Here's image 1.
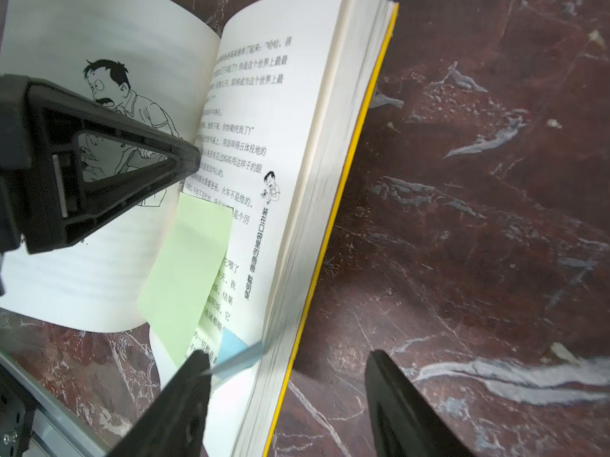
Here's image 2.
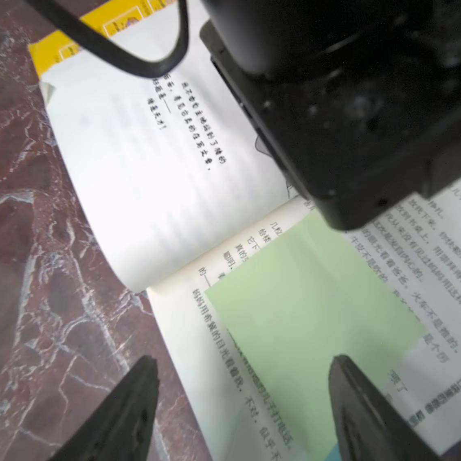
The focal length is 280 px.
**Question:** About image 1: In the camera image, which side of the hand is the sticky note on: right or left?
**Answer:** Left.

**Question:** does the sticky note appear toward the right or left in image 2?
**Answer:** Right.

